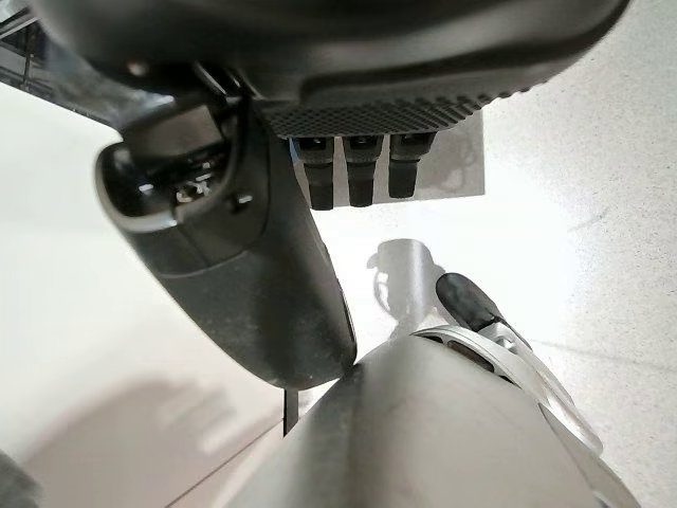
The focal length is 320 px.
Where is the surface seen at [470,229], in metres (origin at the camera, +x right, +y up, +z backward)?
(0.259, 0.069, -0.624)

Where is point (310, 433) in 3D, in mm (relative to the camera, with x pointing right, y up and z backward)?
(-7, -42, -79)

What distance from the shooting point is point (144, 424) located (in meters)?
0.37

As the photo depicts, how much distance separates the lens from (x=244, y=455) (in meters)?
0.53

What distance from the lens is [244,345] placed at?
71 millimetres

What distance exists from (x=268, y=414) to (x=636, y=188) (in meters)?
0.75

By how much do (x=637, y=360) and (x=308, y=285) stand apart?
2.373 ft

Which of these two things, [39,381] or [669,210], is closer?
[39,381]

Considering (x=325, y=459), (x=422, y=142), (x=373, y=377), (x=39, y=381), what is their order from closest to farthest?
(x=325, y=459), (x=373, y=377), (x=422, y=142), (x=39, y=381)

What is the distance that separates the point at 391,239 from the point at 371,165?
54.0cm

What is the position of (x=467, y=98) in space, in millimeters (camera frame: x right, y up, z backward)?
(26, 33, -63)

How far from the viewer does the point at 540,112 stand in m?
0.58

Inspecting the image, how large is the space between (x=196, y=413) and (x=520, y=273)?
59.4 cm

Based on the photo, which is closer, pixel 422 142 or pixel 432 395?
pixel 432 395

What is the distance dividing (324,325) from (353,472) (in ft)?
0.10

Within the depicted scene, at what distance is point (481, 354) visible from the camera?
157 millimetres

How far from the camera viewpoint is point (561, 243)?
1.905 feet

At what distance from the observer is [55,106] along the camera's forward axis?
0.32 metres

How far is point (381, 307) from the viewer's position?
72.4 cm

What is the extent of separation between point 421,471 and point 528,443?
1.49 inches

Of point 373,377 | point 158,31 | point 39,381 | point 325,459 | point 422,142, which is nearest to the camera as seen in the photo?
point 158,31

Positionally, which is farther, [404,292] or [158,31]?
[404,292]

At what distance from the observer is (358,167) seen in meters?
0.16
